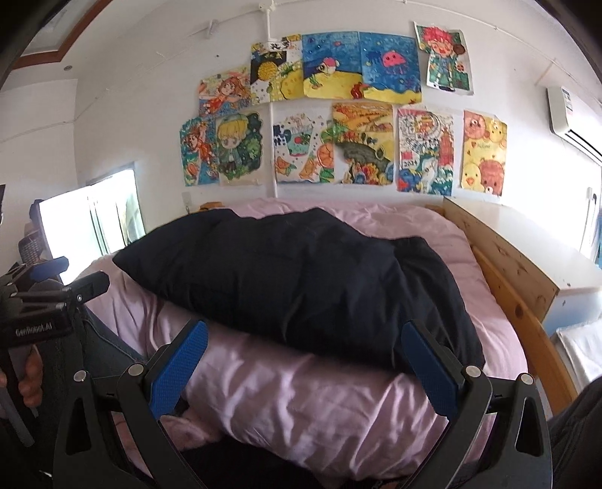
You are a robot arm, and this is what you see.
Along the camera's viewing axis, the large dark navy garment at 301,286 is 22.8 cm out.
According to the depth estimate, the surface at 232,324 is 24.9 cm from the camera.
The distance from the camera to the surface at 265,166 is 101.0 cm.
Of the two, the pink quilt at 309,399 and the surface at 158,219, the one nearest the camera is the pink quilt at 309,399.
